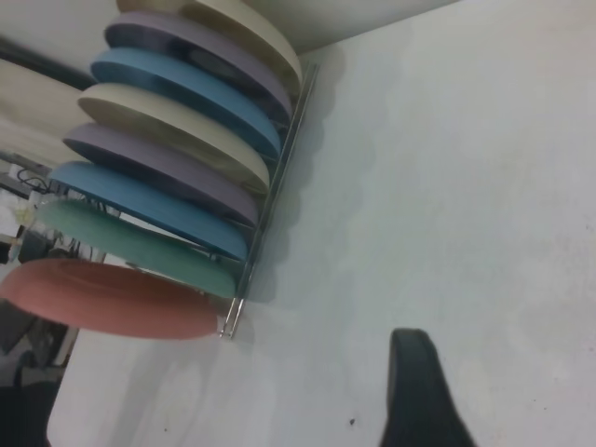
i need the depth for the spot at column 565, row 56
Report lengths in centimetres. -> 36.0
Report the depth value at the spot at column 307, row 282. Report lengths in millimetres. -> 496
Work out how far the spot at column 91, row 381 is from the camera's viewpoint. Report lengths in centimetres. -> 83.4
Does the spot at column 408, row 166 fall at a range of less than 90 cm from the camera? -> yes
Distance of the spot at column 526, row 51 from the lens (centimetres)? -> 38.7
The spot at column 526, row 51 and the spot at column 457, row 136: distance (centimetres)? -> 7.0
